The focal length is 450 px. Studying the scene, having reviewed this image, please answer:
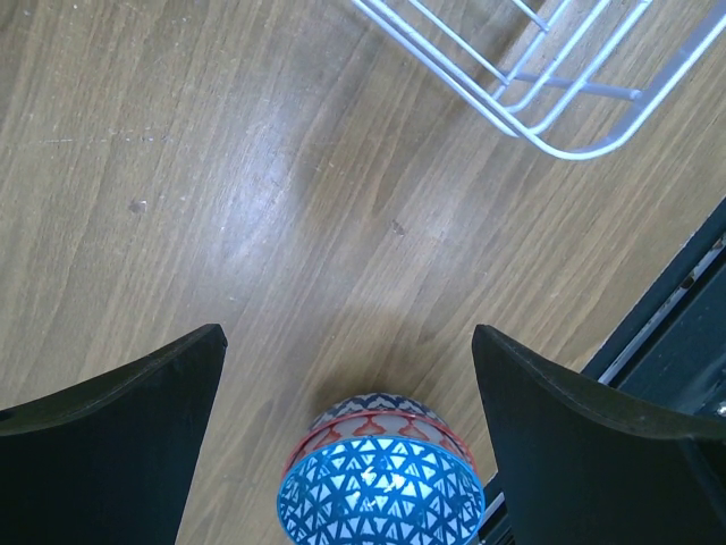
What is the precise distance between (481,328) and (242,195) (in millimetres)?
169

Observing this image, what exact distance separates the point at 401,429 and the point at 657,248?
0.640 feet

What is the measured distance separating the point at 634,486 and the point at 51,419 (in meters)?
0.090

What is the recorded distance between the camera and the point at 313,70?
23.4cm

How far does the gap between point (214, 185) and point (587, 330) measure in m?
0.253

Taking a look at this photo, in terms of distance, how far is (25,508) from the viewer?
0.210 ft

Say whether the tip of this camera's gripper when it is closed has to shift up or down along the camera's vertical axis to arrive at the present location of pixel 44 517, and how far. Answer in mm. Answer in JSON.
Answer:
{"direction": "down", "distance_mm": 18}

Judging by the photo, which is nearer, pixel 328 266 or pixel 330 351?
pixel 328 266

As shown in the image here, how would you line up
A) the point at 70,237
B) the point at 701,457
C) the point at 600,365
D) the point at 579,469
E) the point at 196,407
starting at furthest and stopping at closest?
1. the point at 600,365
2. the point at 70,237
3. the point at 196,407
4. the point at 579,469
5. the point at 701,457

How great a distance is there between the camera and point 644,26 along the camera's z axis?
230 mm

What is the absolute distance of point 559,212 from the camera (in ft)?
0.869

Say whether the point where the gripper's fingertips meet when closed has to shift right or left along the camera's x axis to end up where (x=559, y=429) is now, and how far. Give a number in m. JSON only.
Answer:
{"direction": "right", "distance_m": 0.043}

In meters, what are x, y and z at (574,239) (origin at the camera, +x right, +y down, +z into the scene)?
(0.128, -0.024, 0.271)

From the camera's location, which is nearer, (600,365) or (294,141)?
(294,141)

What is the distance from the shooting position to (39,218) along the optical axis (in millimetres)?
259

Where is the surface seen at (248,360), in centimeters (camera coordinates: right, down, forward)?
(-7.8, 5.5, 29.6)

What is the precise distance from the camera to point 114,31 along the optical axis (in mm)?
225

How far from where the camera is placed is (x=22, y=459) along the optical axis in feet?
0.204

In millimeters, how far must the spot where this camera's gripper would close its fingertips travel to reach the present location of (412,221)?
131

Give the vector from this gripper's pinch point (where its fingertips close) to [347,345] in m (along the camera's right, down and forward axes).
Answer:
(-0.006, 0.026, 0.145)

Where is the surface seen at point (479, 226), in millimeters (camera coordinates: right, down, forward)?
(68, -31, 267)

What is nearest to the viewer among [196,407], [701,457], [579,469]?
[701,457]

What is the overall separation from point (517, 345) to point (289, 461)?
0.176m

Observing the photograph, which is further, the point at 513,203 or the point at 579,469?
the point at 513,203

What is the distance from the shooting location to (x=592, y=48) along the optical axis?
0.233 m

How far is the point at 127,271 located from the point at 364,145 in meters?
0.164

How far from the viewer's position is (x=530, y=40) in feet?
0.759
